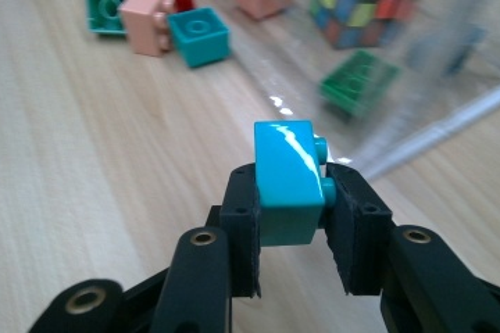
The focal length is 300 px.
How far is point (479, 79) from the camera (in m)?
0.229
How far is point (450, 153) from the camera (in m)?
0.187
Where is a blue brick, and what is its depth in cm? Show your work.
Location: (199, 31)
Endpoints: (176, 43), (226, 27)
Size in the image = √((226 - 176)² + (43 - 27)²) = 52 px
True size ≈ 3.5 cm
Depth = focal length · true size / size in the image = 300 · 3.5 / 52 = 20.2 cm
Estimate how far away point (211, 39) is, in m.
0.194
